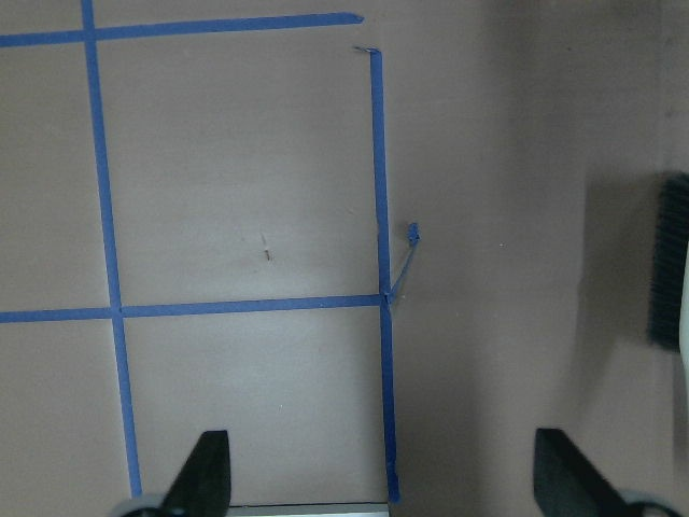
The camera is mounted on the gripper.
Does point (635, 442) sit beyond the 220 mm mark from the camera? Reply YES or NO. YES
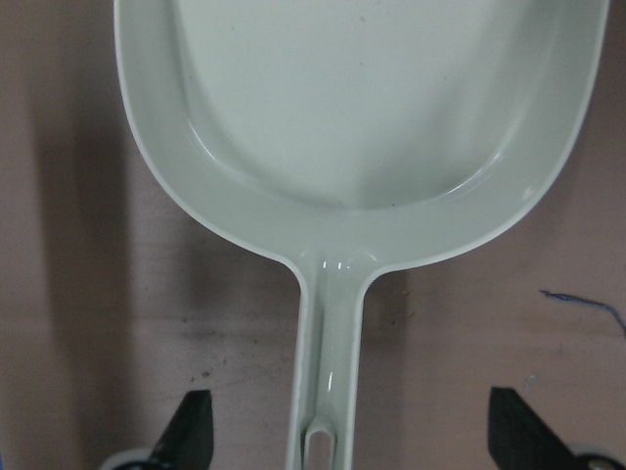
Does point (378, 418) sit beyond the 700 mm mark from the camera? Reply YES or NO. NO
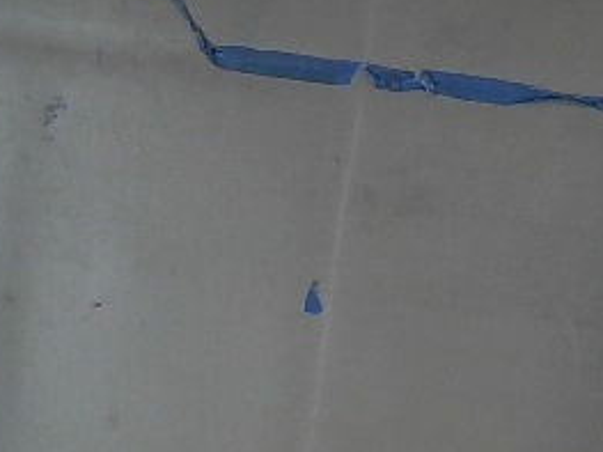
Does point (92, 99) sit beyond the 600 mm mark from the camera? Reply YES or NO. NO
